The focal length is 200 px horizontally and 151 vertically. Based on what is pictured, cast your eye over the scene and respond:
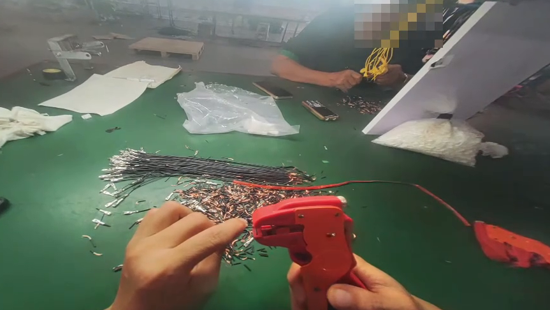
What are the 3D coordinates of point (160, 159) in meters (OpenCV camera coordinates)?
(-0.196, 0.011, 0.315)

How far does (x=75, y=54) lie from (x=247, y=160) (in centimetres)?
62.3

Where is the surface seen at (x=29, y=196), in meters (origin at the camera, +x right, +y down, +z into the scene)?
(-0.335, 0.077, 0.214)

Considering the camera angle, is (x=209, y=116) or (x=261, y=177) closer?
(x=261, y=177)

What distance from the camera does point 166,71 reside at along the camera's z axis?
646 millimetres

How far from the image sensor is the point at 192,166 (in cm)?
31.8

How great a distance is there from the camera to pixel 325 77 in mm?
783

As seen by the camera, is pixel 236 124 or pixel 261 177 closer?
pixel 261 177

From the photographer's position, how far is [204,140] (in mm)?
403

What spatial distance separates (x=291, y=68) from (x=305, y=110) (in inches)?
12.76

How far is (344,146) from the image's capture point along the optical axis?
509 mm

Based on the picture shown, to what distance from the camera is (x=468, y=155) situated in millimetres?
523

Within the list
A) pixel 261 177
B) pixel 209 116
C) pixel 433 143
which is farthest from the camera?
pixel 433 143

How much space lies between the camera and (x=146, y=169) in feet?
0.967

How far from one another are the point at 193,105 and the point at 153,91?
0.716 feet

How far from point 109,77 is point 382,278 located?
82.5 cm

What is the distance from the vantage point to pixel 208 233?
0.128 m

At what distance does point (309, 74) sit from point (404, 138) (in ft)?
1.551

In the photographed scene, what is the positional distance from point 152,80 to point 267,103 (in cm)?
37.9

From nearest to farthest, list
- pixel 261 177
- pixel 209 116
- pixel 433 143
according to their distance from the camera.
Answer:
pixel 261 177
pixel 209 116
pixel 433 143

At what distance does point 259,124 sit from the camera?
17.35 inches

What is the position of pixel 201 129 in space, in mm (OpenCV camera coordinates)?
(-158, -73, 408)
